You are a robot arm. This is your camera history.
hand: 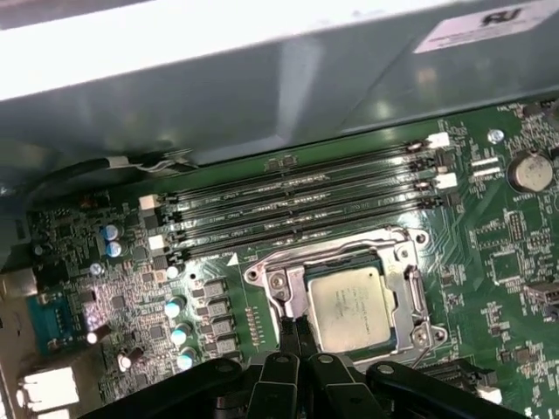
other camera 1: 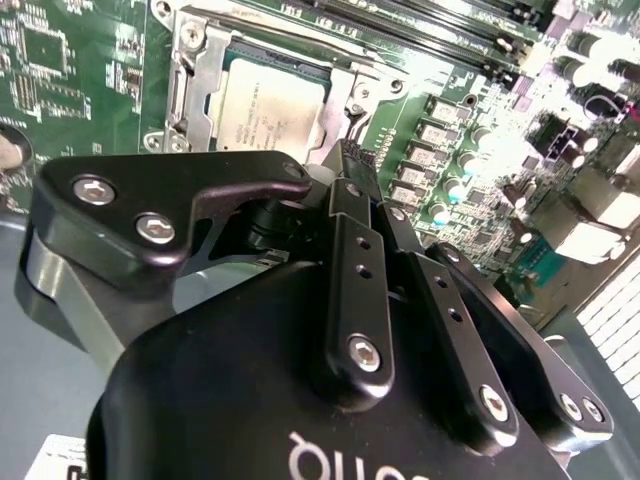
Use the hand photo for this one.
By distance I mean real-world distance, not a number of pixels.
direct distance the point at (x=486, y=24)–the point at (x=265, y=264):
14.3 cm
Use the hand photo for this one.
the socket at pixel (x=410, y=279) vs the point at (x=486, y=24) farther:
The socket at pixel (x=410, y=279)
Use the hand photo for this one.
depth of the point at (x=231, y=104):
10.7 cm
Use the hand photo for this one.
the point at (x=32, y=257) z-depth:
18.1 cm
